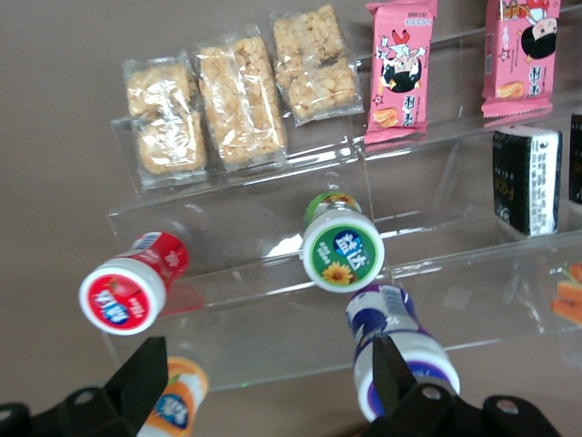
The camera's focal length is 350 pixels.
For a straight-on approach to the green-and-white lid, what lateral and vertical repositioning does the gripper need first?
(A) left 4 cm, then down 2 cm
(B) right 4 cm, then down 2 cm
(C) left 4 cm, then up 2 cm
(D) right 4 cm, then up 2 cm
(D) right 4 cm, then up 2 cm
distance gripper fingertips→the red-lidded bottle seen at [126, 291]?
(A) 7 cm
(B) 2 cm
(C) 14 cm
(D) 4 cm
(C) 14 cm
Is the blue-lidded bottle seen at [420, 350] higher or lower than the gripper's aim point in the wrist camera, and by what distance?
down 2 cm
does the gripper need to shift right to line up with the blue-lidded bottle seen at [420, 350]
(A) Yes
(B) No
(A) Yes
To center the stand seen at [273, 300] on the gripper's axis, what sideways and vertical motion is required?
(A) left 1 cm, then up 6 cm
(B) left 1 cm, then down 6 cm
(B) left 1 cm, then down 6 cm
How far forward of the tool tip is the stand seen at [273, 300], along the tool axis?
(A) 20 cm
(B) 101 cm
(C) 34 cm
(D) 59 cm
(A) 20 cm
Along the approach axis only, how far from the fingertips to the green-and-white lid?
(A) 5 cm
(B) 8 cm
(B) 8 cm
